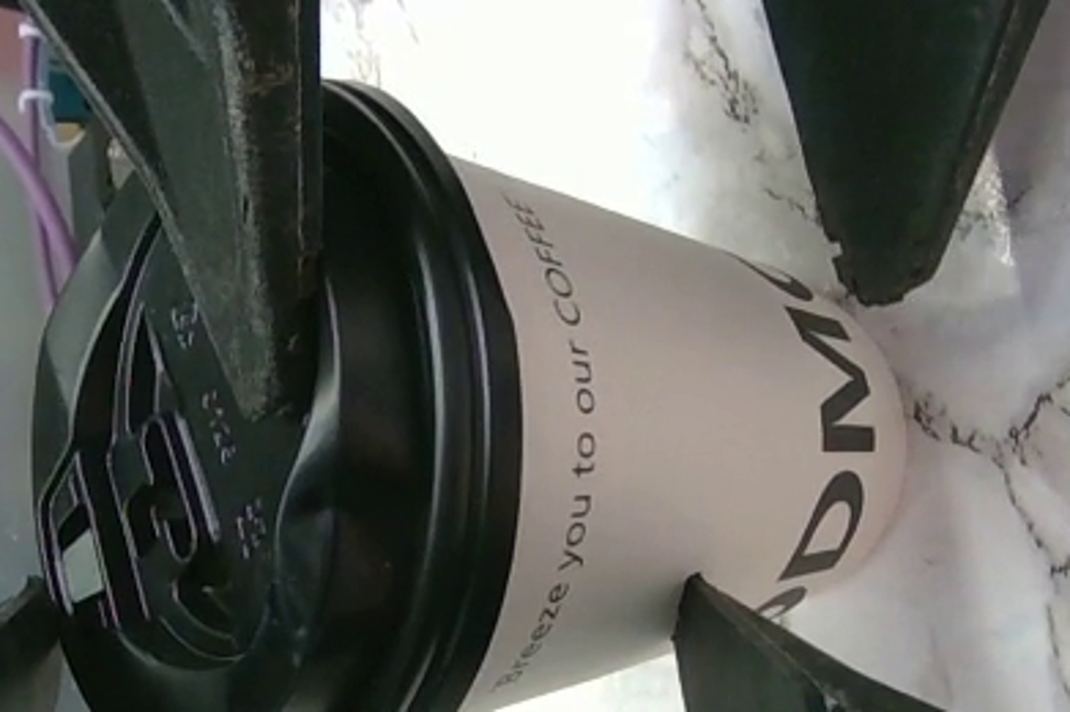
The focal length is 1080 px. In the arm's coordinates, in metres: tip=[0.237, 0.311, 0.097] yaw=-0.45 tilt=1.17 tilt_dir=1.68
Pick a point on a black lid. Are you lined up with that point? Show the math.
Black lid: at (277, 584)
Going straight down, the gripper lands at: (371, 621)
Offset right in the image ≈ 0.024 m, after correcting for the viewing angle (in raw pixels, the point is left of the landing spot)
Offset up in the image ≈ 0.008 m
Image right, in the arm's axes = (cos(yaw), sin(yaw)) = (cos(-0.45), sin(-0.45)) = (0.900, -0.435)
Image up, in the arm's axes = (-sin(yaw), cos(yaw)) = (0.435, 0.900)
Move = offset right * image right + offset up * image up = 0.024 * (0.900, -0.435) + 0.008 * (0.435, 0.900) = (0.025, -0.003) m
New position = tip + move = (0.237, 0.311) + (0.025, -0.003) = (0.262, 0.308) m
Length of the move = sqrt(0.025^2 + (-0.003)^2) = 0.025 m
Lined up (within 0.02 m)? 0.025 >= 0.02, so no
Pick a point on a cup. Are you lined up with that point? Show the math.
Cup: at (576, 412)
Going straight down, the gripper lands at: (371, 621)
Offset right in the image ≈ 0.039 m
Offset up in the image ≈ 0.027 m
Image right, in the arm's axes = (cos(yaw), sin(yaw)) = (cos(-0.45), sin(-0.45)) = (0.900, -0.435)
Image up, in the arm's axes = (-sin(yaw), cos(yaw)) = (0.435, 0.900)
Move = offset right * image right + offset up * image up = 0.039 * (0.900, -0.435) + 0.027 * (0.435, 0.900) = (0.047, 0.007) m
New position = tip + move = (0.237, 0.311) + (0.047, 0.007) = (0.284, 0.318) m
Length of the move = sqrt(0.047^2 + 0.007^2) = 0.048 m
Lined up (within 0.02 m)? 0.048 >= 0.02, so no
